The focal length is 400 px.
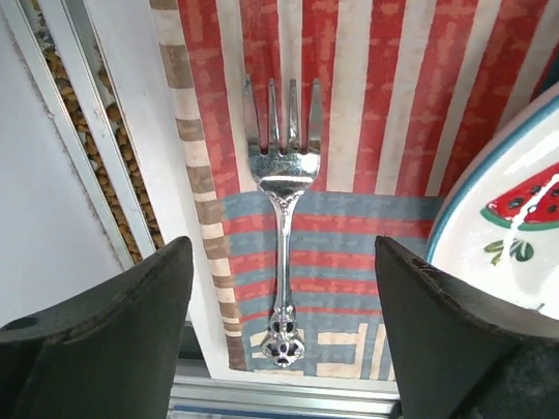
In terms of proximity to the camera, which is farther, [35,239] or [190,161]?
[35,239]

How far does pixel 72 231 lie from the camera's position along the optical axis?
0.804 feet

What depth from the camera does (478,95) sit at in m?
0.13

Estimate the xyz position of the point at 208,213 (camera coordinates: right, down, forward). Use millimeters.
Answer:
(-29, 2, 165)

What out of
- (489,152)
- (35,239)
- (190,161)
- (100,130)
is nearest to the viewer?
(489,152)

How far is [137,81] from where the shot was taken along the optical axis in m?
0.14

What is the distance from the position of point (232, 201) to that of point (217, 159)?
0.02m

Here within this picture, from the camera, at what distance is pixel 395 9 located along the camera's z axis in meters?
0.11

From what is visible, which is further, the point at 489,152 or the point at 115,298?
the point at 489,152

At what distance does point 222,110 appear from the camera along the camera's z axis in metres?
0.13

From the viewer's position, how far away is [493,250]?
0.17 m

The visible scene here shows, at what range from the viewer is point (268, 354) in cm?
24.8

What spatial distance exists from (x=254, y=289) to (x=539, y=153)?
5.38 inches

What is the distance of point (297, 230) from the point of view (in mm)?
180

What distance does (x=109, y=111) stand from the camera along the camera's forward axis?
17.8 centimetres

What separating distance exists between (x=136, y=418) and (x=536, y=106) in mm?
130

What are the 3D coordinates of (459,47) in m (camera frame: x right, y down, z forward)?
(0.053, -0.048, 0.116)

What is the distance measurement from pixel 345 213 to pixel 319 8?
3.33 inches

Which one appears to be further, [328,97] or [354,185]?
[354,185]

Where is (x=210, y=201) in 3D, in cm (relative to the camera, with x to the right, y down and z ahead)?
(-2.7, -0.3, 16.1)

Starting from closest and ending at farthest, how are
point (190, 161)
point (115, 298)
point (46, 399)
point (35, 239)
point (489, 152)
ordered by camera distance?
point (46, 399) < point (115, 298) < point (489, 152) < point (190, 161) < point (35, 239)

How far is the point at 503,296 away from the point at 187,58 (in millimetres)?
172

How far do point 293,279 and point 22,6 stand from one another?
0.18 m
